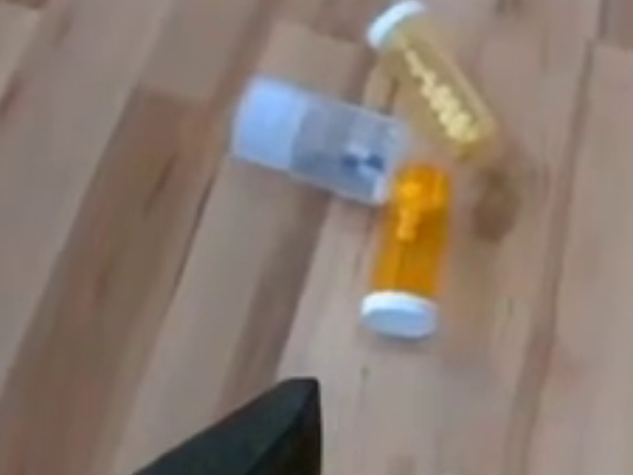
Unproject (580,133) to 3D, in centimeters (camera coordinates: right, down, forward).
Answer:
(11.5, -4.5, 38.6)

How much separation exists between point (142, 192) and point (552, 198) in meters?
0.16

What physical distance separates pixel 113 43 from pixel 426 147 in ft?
0.43

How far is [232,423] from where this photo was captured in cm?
9.4

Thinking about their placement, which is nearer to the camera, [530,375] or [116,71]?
[530,375]

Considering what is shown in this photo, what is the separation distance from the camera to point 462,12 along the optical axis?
0.41 metres

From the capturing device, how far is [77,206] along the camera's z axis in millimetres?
358

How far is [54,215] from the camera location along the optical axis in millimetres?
356

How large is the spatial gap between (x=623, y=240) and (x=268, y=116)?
0.501 feet

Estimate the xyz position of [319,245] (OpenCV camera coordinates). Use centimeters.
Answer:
(0.2, 0.3, 35.8)

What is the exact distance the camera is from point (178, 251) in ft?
1.16

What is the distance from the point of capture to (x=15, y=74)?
37.7 cm

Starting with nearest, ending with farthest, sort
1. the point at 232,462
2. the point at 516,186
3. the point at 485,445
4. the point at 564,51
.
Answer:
the point at 232,462, the point at 485,445, the point at 516,186, the point at 564,51

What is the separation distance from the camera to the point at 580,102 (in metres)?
0.39

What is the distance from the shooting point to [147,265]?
35.1 cm

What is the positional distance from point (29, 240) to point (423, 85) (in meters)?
0.17

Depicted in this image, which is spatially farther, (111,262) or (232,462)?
(111,262)

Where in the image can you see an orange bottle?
(409, 248)
